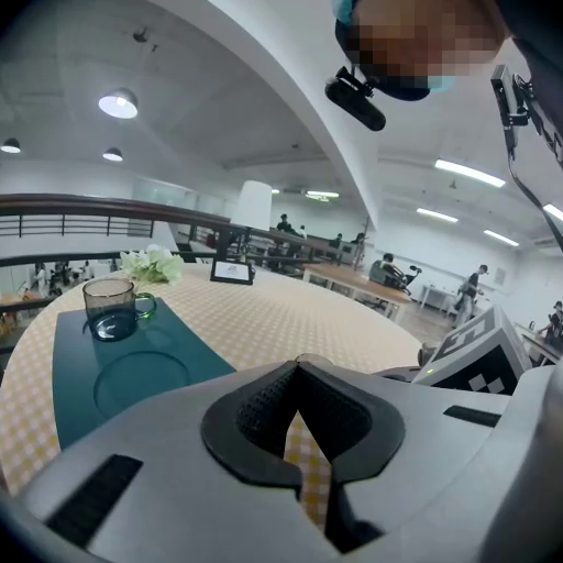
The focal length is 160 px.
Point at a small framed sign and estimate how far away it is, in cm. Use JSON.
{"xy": [229, 273], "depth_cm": 56.2}
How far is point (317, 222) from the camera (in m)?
5.303
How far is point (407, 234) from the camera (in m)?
4.784
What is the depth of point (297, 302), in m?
0.530
